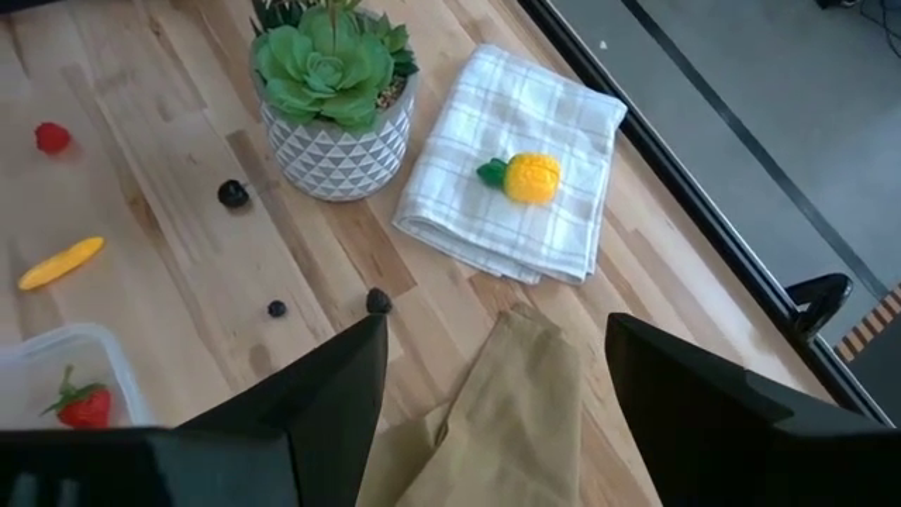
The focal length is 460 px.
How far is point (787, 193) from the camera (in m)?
1.76
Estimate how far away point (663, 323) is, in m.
0.48
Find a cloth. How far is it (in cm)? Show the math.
Location: (517, 110)
Endpoints: (431, 134), (602, 207)
Apparent span = sqrt((602 - 431)^2 + (207 - 134)^2) = 186 px
Physical span: about 20.0 cm
Depth = focal length * physical span / apparent span = 460 * 20.0 / 186 = 49.5 cm
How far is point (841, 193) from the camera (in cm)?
181.0
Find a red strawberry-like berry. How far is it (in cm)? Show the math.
Location: (82, 406)
Endpoints: (59, 390), (108, 415)
Apparent span = sqrt((108 - 59)^2 + (415 - 390)^2) = 55 px
Physical span: about 4.0 cm
Depth = focal length * physical span / apparent span = 460 * 4.0 / 55 = 33.5 cm
